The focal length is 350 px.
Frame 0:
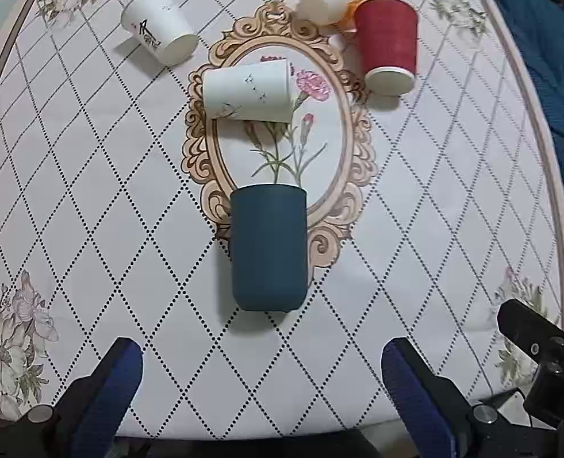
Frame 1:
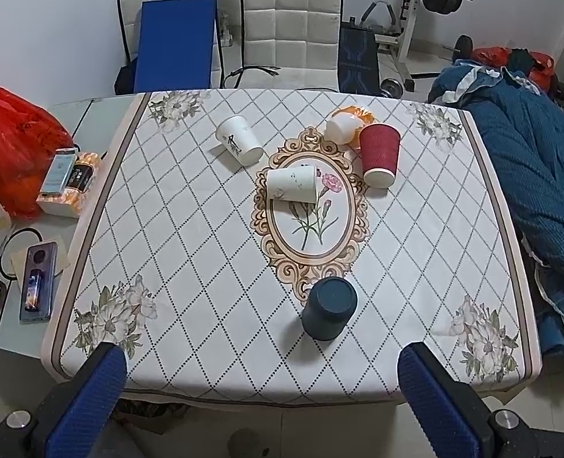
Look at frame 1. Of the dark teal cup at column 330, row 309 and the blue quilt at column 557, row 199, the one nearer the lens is the dark teal cup.
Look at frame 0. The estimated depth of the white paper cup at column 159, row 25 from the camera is 33.3 cm.
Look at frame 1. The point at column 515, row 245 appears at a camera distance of 62.1 cm.
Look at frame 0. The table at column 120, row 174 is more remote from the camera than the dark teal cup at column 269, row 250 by 5.6 cm.
